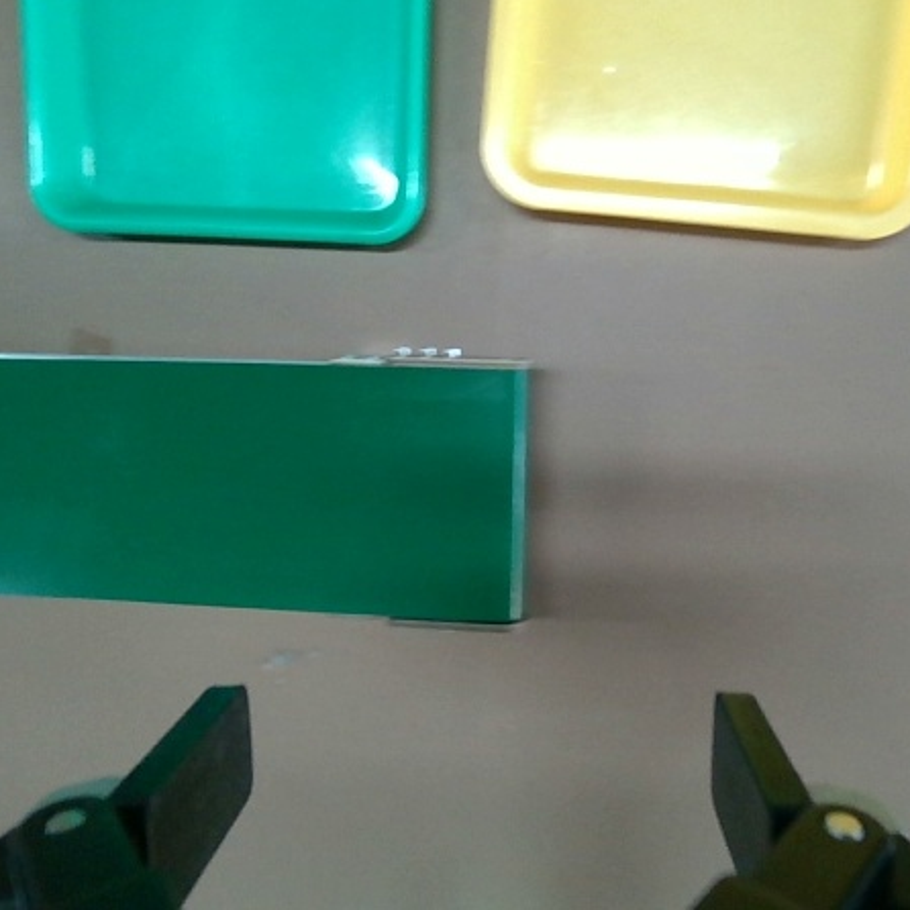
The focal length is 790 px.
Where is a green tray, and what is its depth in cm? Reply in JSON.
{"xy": [302, 486], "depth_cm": 46.2}
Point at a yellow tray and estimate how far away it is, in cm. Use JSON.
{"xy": [715, 78], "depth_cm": 47.7}
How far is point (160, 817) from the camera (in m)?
0.12
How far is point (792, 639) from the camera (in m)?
0.53
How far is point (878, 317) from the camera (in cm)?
49.2
